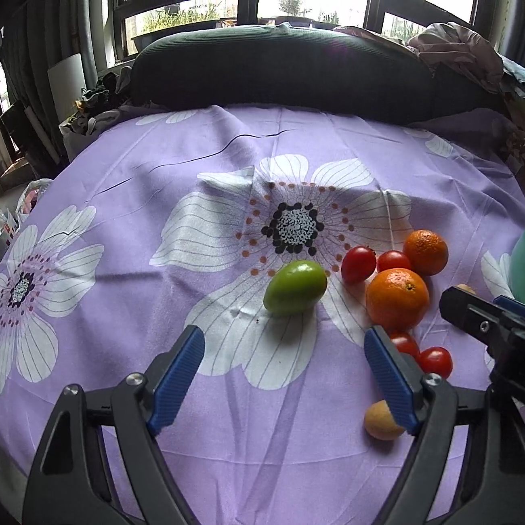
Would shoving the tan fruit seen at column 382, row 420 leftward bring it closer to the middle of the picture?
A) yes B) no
A
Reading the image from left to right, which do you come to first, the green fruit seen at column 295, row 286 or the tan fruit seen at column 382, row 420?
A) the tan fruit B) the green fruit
B
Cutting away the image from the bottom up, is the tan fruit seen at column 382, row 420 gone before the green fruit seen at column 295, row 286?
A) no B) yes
B
